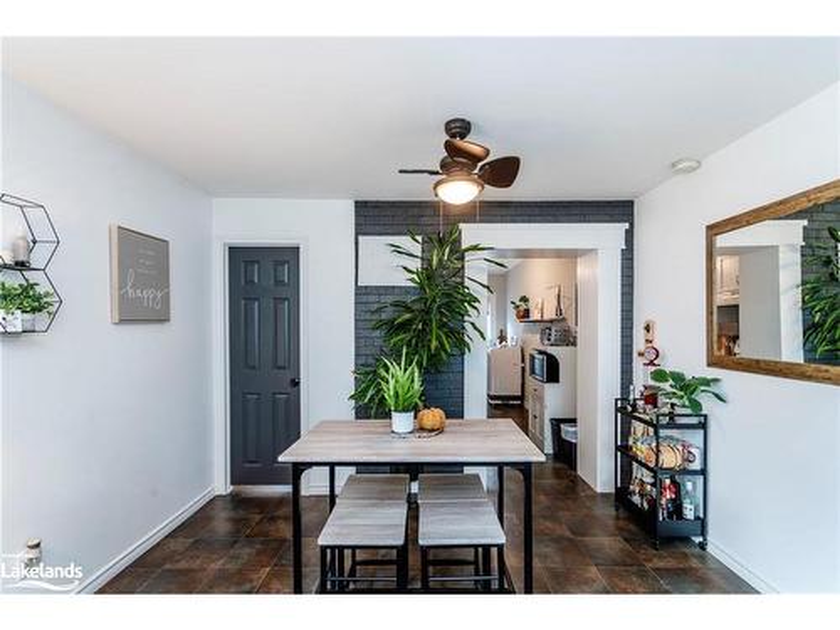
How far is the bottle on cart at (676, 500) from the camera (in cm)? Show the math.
Endpoints: (674, 476), (677, 520)
Physical size: about 28.9 cm
Size in pixels = sqrt((677 - 674)^2 + (520 - 476)^2) = 44 px
Focal length: about 440 px
Distance = focal length * physical size / size in pixels = 440 * 28.9 / 44 = 289.0 cm
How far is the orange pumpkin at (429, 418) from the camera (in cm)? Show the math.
Endpoints: (416, 419), (446, 419)
Physical size: about 15.9 cm
Size in pixels = 446 - 416 = 30 px
Distance = focal length * physical size / size in pixels = 440 * 15.9 / 30 = 233.2 cm
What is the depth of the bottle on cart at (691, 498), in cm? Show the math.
Endpoints: (690, 477), (691, 520)
Physical size: about 28.0 cm
Size in pixels = sqrt((691 - 690)^2 + (520 - 477)^2) = 43 px
Distance = focal length * physical size / size in pixels = 440 * 28.0 / 43 = 286.5 cm
